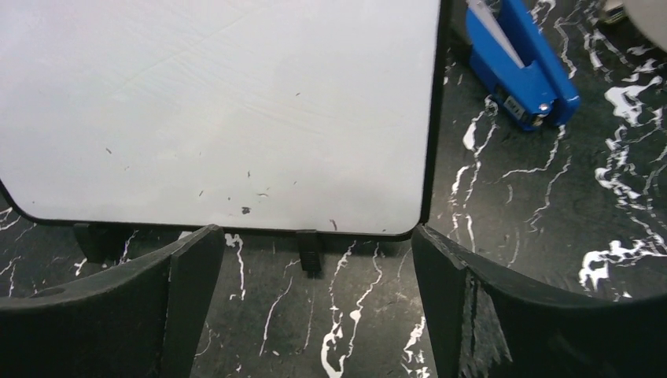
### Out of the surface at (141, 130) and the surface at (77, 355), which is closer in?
The surface at (77, 355)

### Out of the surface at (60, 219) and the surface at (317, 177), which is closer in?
The surface at (317, 177)

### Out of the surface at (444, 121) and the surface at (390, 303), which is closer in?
The surface at (390, 303)

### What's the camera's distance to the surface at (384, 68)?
7 inches

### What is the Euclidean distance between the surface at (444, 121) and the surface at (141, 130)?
9 inches

